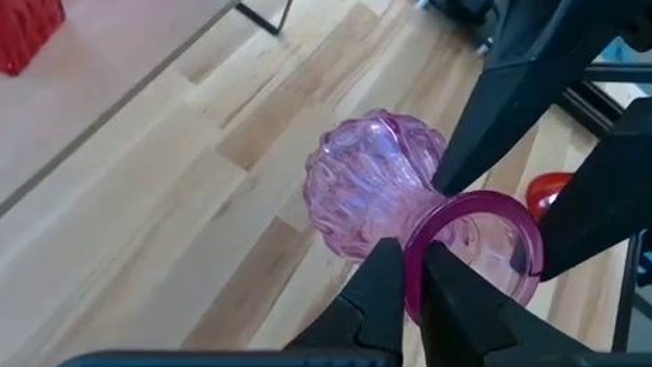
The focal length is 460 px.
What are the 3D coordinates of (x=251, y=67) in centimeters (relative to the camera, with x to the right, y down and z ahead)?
(-7.6, -12.2, 48.7)

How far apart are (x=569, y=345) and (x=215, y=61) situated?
464 mm

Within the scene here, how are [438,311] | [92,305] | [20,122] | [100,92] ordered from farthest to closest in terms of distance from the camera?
[92,305], [100,92], [20,122], [438,311]

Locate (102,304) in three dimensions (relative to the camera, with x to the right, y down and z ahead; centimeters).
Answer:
(-16.5, 9.0, 35.8)

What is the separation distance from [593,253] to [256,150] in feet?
1.218

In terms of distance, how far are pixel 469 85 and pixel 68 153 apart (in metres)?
0.482

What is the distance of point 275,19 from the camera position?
1.713 feet

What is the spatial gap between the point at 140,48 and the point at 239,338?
23.0cm

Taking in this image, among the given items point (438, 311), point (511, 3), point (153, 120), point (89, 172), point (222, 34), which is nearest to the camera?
point (438, 311)

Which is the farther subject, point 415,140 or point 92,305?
point 92,305

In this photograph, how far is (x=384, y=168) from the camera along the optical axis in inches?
5.47

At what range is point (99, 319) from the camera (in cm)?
35.4

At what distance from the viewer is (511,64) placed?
107mm

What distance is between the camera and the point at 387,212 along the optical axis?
13.4 cm

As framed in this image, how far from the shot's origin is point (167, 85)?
1.466 ft

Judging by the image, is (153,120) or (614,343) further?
(614,343)

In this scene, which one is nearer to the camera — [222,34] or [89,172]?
[89,172]

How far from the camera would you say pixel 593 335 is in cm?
50.0

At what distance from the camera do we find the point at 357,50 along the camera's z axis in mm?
548

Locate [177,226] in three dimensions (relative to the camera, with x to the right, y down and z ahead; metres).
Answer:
(-0.124, 0.036, 0.398)

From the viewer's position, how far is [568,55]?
0.097 m

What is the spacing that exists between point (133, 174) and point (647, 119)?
1.242 feet
